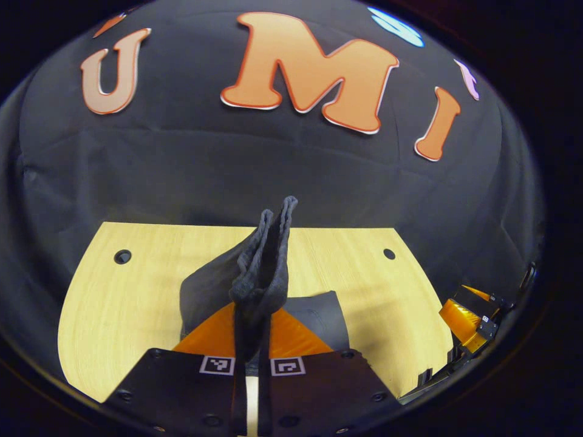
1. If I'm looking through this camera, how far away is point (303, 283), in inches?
18.3
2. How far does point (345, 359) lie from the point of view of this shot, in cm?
6.4
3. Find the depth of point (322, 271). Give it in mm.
510
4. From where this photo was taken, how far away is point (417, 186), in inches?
22.6
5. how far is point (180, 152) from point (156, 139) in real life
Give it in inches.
2.8
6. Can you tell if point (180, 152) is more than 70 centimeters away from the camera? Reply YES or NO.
NO.
